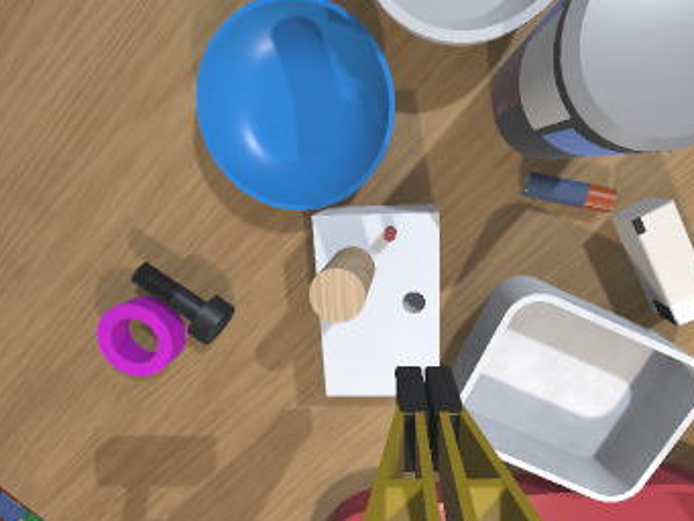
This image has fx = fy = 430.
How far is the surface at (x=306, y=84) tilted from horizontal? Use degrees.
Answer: 0 degrees.
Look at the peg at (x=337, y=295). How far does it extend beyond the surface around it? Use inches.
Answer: 2.0 in.
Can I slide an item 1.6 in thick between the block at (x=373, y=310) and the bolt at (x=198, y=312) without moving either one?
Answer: Yes.
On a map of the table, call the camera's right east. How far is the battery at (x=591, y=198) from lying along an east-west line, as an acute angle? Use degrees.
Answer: 10 degrees.
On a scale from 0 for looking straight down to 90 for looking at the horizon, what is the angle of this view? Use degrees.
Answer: 14 degrees.
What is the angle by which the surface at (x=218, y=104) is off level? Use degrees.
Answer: 50 degrees.
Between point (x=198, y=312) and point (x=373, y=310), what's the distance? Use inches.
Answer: 4.4 in.
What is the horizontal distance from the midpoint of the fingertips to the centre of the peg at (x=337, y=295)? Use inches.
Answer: 1.7 in.
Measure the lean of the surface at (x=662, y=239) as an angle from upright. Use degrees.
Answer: 90 degrees.
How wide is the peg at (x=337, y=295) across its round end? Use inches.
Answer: 0.9 in.
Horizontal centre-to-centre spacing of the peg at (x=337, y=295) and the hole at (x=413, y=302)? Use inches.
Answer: 1.4 in.
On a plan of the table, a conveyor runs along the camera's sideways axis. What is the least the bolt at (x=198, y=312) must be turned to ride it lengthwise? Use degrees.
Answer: 35 degrees.
